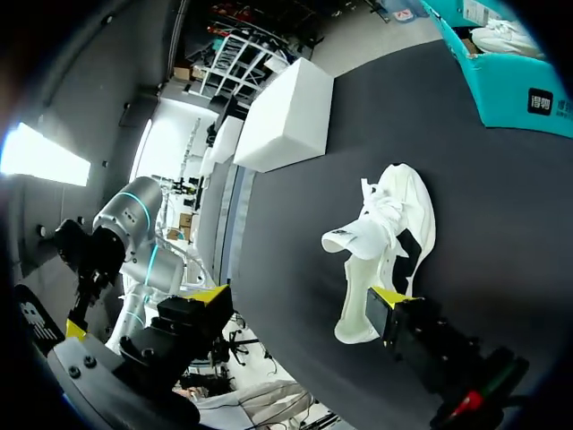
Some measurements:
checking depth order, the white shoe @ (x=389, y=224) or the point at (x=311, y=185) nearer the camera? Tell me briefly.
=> The white shoe @ (x=389, y=224) is closer to the camera.
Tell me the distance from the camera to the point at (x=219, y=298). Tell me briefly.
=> Approximately 3.3 inches.
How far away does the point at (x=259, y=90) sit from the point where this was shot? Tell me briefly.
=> Close to 133.2 inches.
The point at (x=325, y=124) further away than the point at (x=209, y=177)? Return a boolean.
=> false
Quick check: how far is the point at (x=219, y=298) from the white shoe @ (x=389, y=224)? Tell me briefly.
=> That's roughly 8.5 inches.
